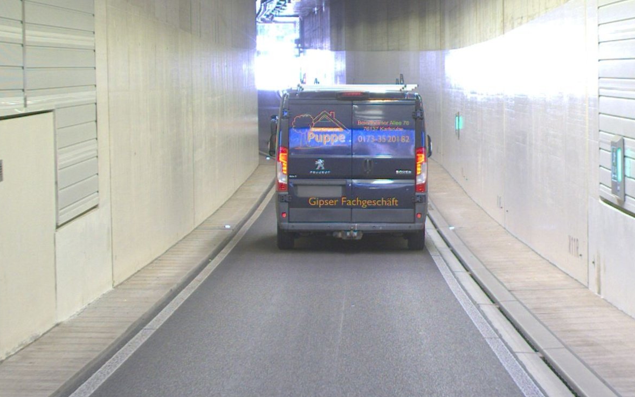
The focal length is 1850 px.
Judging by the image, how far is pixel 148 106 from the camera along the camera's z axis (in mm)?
20965

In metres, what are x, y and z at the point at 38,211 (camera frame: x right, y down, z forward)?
(-2.08, 0.10, 13.85)

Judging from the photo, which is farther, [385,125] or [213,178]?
[213,178]

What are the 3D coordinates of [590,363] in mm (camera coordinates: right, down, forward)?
(1979, 1191, 13341)

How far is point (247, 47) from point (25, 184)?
24976 millimetres

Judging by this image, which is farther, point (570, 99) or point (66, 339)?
point (570, 99)

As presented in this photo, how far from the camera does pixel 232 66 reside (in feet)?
112

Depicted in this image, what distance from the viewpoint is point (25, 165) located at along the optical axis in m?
13.4

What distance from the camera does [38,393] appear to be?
11.6 m

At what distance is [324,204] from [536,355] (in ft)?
33.0

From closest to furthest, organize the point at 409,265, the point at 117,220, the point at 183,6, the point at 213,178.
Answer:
the point at 117,220 → the point at 409,265 → the point at 183,6 → the point at 213,178

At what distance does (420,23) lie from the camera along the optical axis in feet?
189

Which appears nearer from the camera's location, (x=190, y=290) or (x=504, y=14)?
(x=190, y=290)

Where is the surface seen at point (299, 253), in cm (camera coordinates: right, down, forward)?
(-24, 73, 2477)

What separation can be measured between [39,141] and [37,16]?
933mm

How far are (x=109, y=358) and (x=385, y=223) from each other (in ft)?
35.2

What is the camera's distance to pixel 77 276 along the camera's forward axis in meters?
15.6

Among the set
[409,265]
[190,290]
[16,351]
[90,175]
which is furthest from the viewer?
[409,265]

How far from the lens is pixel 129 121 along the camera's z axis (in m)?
19.1

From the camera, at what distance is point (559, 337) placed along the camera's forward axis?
15.0 m

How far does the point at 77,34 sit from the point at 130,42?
148 inches

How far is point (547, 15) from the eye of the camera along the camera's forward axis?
2451cm

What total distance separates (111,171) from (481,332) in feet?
13.7
